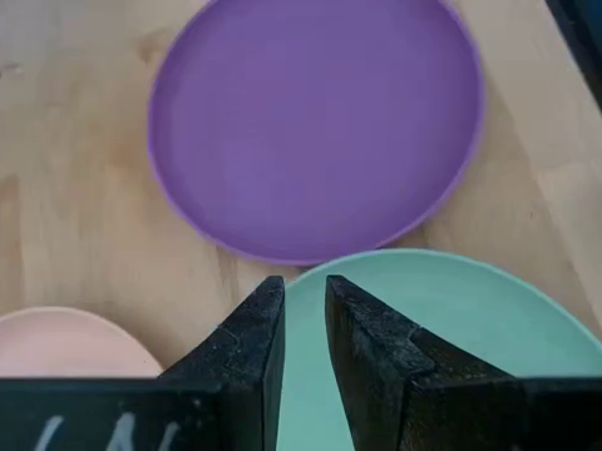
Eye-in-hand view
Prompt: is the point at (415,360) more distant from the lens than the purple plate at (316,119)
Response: no

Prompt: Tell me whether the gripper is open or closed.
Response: The gripper looks slightly open, with a narrow gap between its fingers.

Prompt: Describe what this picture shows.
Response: A black gripper is held above a light wooden surface with a purple plate, a mint green plate and a pale pink plate on it.

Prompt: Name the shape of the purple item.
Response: Round, like a disc

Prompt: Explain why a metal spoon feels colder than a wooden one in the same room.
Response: Metal conducts heat away from your hand faster than wood does.

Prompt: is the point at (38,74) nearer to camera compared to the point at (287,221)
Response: no

